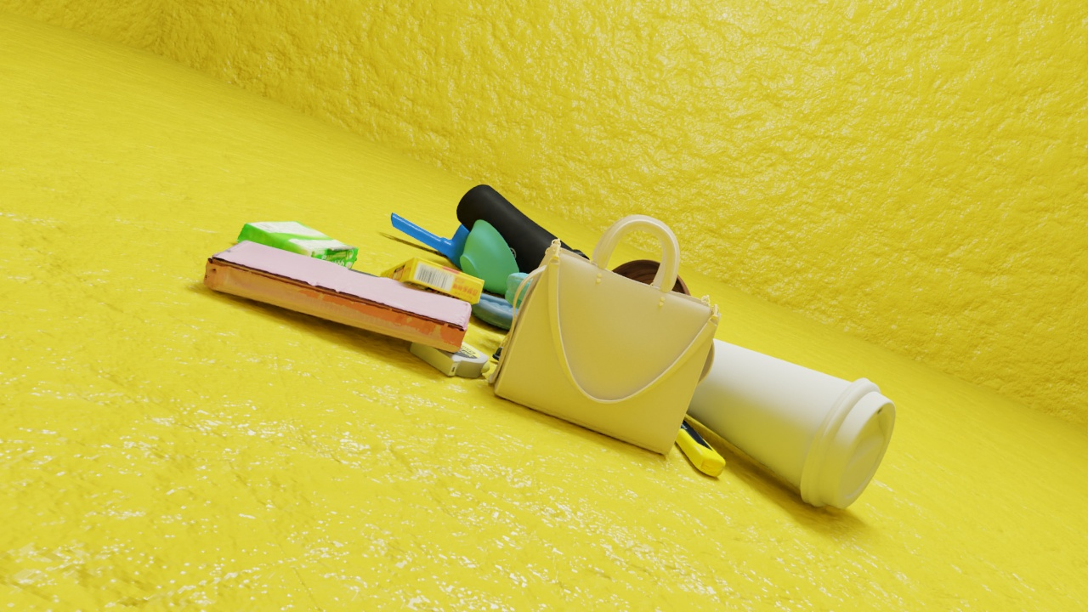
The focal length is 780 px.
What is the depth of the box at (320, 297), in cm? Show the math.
Edge pixels: (207, 260), (467, 327)
True span across the view ≈ 24.7 cm
Apparent span = sqrt((467 - 207)^2 + (327 - 260)^2) = 268 px
Depth = focal length * true span / apparent span = 780 * 24.7 / 268 = 71.9 cm
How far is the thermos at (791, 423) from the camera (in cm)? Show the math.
Edge pixels: (698, 385), (882, 459)
True span across the view ≈ 20.3 cm
Apparent span = sqrt((882 - 698)^2 + (459 - 385)^2) = 198 px
Depth = focal length * true span / apparent span = 780 * 20.3 / 198 = 80.0 cm
